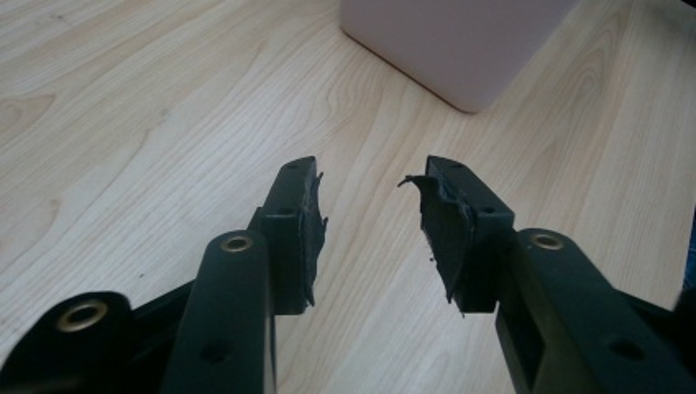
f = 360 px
Give the depth of the spot at pixel (511,166) relative to the camera.
Its depth is about 27.0 centimetres.
Locate the box with one point.
(460,45)
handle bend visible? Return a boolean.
False
how far away is the spot at pixel (347,74) from the camera in this shot
I'd estimate 28.0 centimetres.
